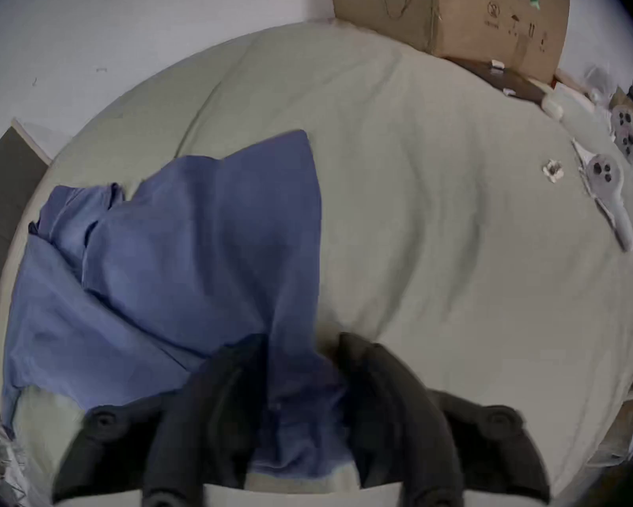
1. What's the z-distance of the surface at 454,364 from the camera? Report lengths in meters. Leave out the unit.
0.092
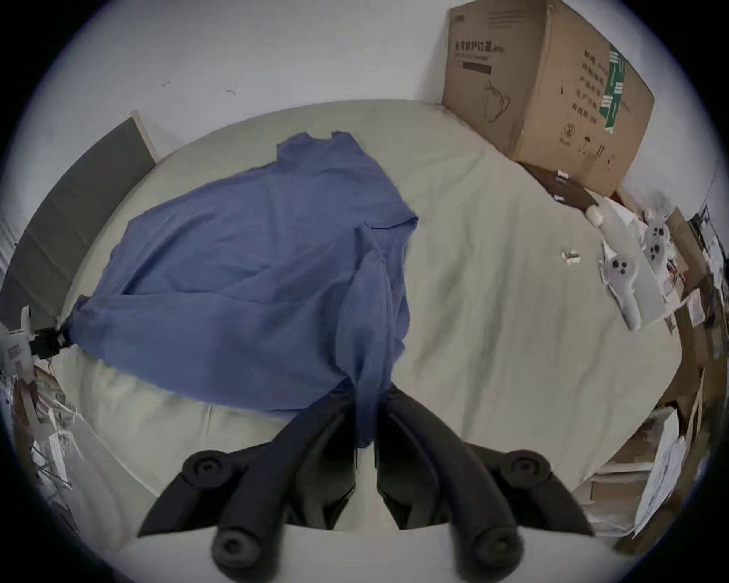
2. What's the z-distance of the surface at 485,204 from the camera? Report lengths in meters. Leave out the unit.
0.272
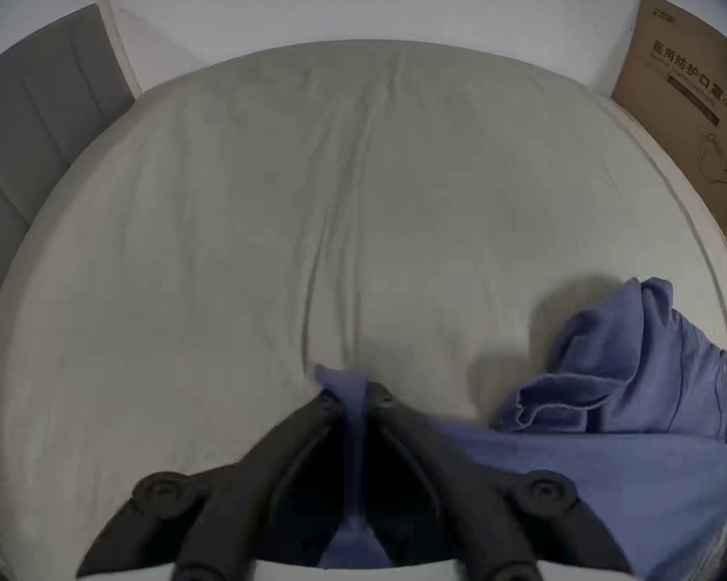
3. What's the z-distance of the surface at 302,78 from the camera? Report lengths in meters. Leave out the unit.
0.300
